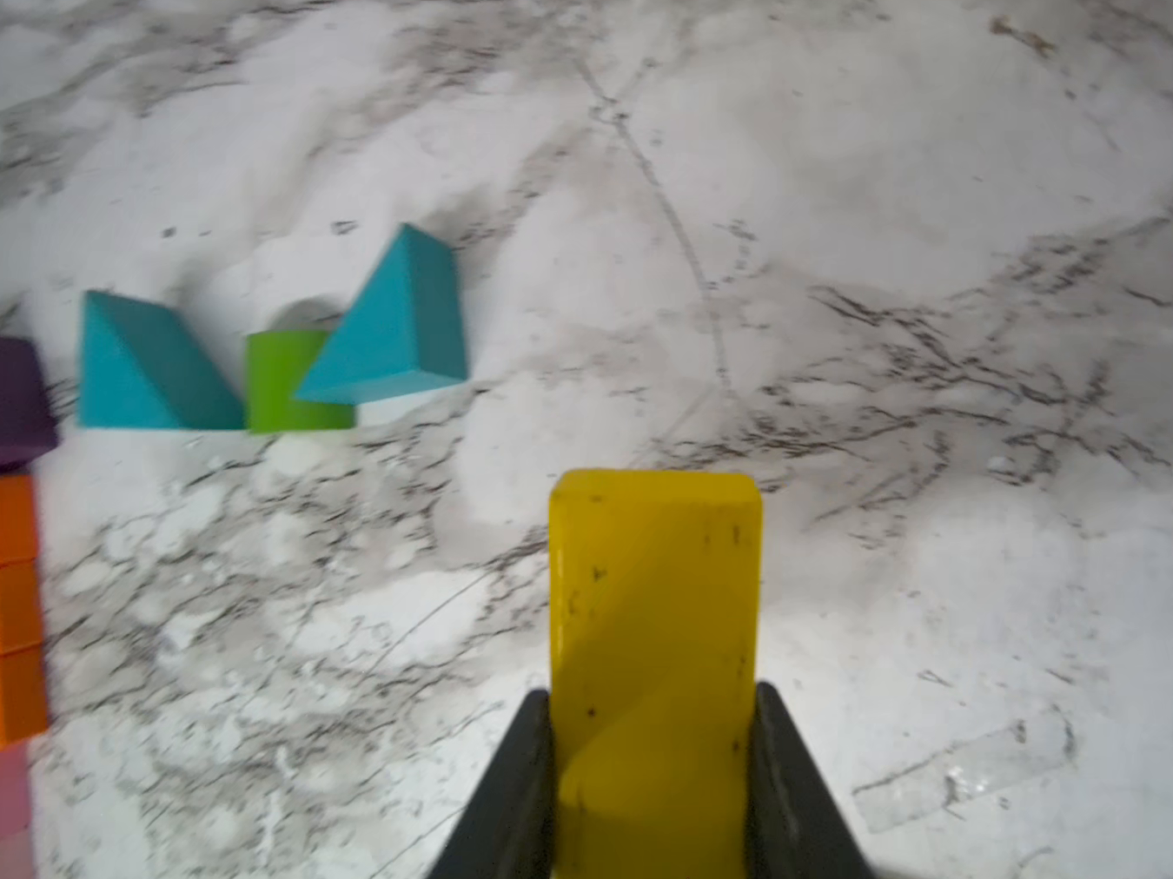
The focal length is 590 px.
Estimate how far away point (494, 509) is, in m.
0.18
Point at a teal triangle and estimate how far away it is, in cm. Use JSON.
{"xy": [395, 351], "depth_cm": 16.1}
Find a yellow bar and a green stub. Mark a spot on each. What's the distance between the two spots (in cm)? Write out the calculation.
Yellow bar: at (656, 538), depth ~ 7.5 cm
Green stub: at (280, 351), depth ~ 18.2 cm
Offset across the image ~ 12.0 cm
Depth offset = 18.2 - 7.5 = 10.7 cm
Total distance = sqrt(offset across the image**2 + depth offset**2) = sqrt(12.0**2 + 10.7**2) = 16.1 cm
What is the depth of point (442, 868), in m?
0.06
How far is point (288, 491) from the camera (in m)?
0.20
